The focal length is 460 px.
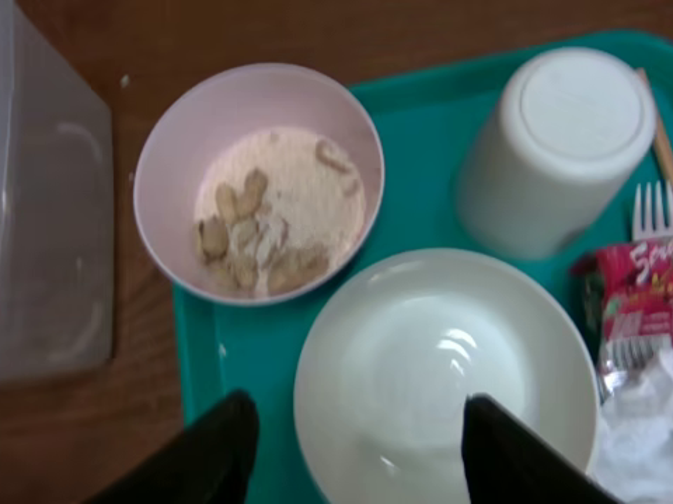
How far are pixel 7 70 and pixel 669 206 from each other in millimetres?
315

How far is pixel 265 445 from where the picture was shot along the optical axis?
0.23m

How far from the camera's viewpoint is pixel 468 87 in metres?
0.26

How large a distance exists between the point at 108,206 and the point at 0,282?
0.10m

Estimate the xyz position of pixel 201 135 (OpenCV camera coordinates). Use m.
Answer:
(-0.070, -0.061, 0.241)

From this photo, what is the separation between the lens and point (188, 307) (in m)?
0.24

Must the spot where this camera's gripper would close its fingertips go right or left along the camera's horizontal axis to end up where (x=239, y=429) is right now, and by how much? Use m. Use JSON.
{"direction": "left", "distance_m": 0.022}

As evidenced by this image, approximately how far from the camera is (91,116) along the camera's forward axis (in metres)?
0.27

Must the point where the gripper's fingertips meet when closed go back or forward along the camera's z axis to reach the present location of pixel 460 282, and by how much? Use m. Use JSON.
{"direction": "forward", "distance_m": 0.105}

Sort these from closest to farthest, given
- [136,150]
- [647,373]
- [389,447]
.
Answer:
[647,373] → [389,447] → [136,150]

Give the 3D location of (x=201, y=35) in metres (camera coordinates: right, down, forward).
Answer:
(-0.089, -0.144, 0.306)

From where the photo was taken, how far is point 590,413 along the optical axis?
16.7 cm

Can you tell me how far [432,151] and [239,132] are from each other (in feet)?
0.36

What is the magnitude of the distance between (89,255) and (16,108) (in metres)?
0.08

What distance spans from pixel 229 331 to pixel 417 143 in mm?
149

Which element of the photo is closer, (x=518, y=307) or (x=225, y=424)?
(x=225, y=424)

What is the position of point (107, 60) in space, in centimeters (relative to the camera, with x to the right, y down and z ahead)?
(-15.3, -12.8, 31.1)

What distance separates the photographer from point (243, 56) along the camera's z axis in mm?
297

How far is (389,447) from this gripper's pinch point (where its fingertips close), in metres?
0.13

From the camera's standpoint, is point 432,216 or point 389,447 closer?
point 389,447

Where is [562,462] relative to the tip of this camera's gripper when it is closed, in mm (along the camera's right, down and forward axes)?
(29, -3, -31)

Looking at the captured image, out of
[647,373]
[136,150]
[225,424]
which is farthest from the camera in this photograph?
[136,150]

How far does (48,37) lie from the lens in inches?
12.73

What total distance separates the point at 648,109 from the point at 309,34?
0.21 meters

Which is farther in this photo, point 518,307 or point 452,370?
point 452,370

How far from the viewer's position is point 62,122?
234mm

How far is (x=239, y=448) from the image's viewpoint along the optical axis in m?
0.08
